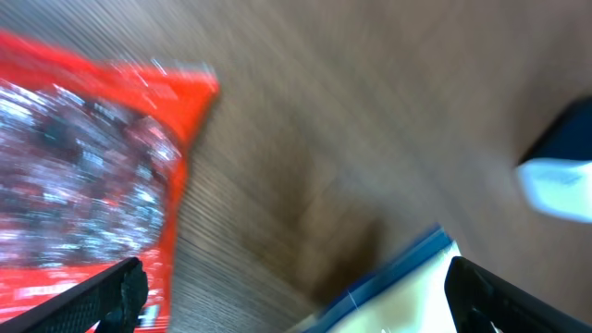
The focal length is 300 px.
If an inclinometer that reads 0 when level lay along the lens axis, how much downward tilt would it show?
62 degrees
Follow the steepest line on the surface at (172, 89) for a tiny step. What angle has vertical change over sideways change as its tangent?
7 degrees
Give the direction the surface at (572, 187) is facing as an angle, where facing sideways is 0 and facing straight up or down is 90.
6 degrees
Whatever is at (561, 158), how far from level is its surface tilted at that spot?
81 degrees
